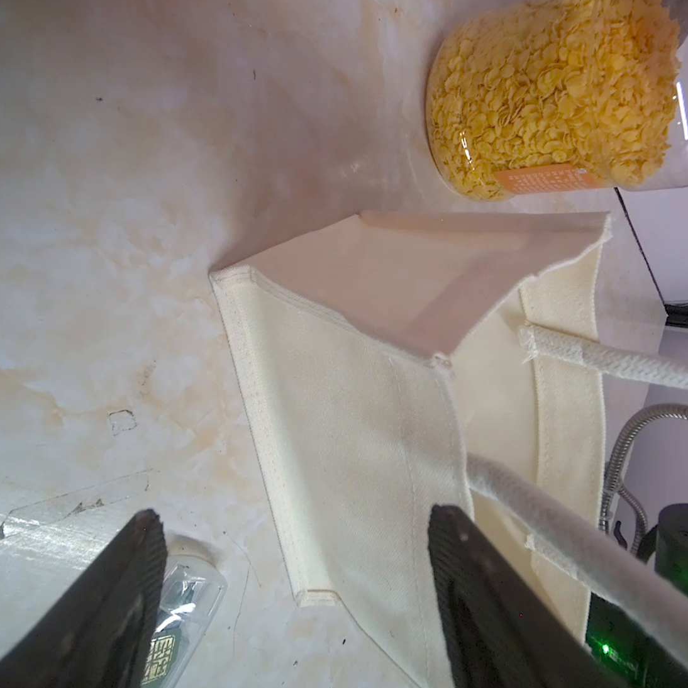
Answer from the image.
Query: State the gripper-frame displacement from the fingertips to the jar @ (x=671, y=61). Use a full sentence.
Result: Measured from the fingertips in the gripper frame, the jar @ (x=671, y=61) lies 20.4 centimetres right, 9.3 centimetres up and 19.2 centimetres forward.
